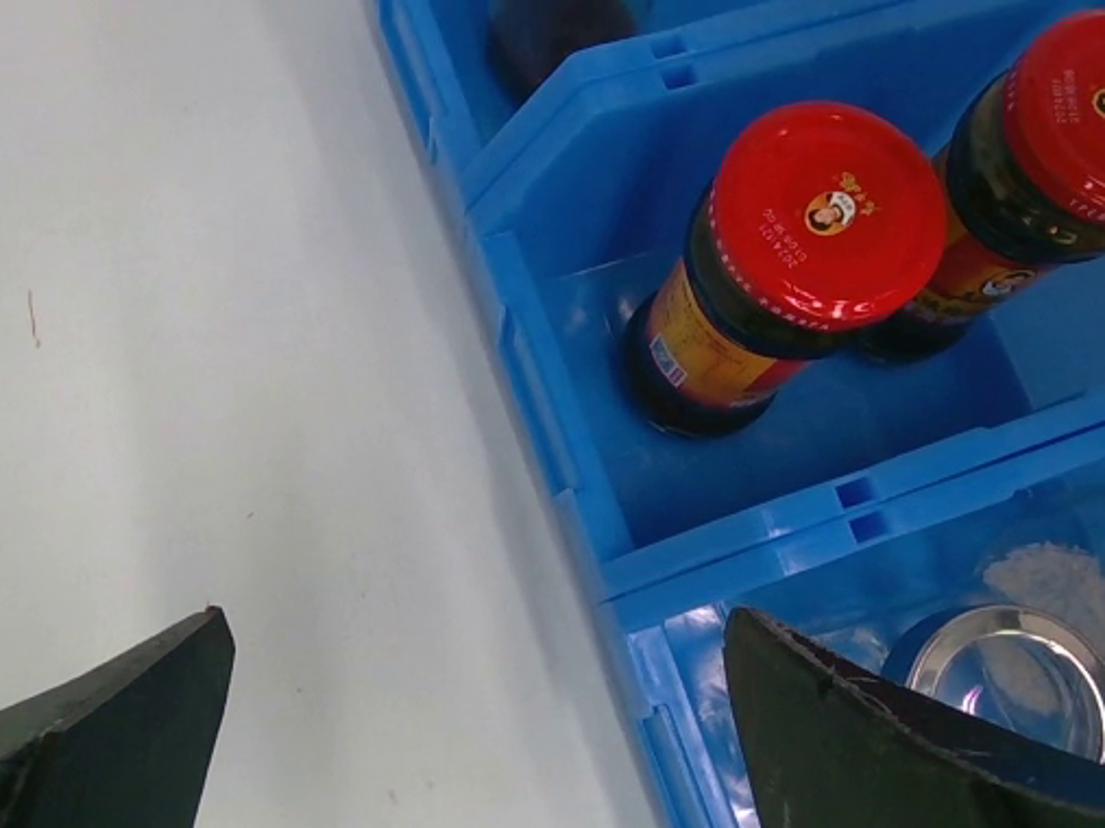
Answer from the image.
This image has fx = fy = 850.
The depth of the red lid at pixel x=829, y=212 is 9 inches.
